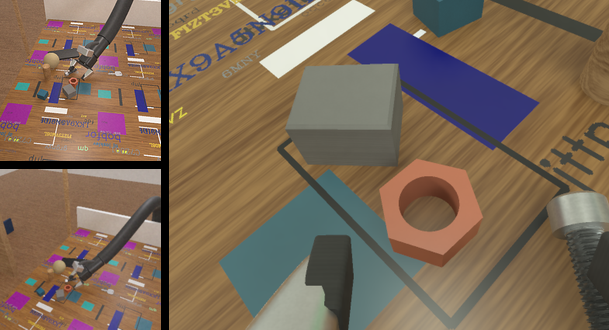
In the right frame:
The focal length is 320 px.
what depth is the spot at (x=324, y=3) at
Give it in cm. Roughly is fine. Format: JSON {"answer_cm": 21}
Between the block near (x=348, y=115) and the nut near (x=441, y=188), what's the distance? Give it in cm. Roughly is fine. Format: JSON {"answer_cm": 4}
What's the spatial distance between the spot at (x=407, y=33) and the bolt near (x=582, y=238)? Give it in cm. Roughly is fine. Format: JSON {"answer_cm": 14}
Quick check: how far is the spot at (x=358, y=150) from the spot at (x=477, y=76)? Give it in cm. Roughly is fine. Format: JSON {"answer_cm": 8}
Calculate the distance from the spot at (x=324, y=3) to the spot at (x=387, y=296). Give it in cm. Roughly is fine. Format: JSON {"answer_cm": 19}
